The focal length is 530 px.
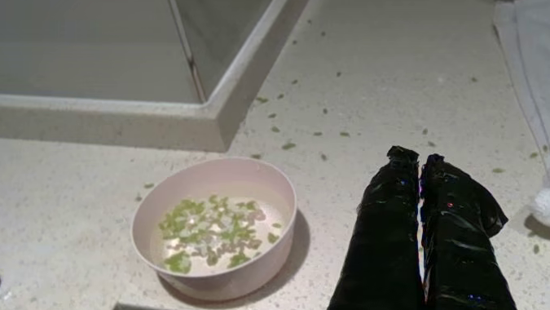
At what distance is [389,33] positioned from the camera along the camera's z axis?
654 mm

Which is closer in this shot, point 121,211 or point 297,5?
point 121,211

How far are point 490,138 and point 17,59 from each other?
0.44m

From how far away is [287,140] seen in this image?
0.52 m

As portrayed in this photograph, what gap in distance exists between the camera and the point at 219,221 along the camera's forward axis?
1.421 ft

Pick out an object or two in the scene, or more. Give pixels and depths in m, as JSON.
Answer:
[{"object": "bowl", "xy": [211, 229], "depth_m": 0.428}]

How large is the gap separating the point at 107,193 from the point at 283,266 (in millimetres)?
187

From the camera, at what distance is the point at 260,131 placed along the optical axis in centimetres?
54.0

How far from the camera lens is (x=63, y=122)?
555mm

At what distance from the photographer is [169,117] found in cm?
51.4

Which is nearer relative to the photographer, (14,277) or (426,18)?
(14,277)

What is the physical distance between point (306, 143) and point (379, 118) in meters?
0.08

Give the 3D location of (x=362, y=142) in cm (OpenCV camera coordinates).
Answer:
(8.2, -1.2, 50.2)

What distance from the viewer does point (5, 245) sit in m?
0.47

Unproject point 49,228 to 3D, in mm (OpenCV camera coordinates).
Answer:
(-185, 63, 474)

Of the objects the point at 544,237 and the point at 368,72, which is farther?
the point at 368,72

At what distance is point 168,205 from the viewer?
43.5cm

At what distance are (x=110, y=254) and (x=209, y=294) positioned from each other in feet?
0.36
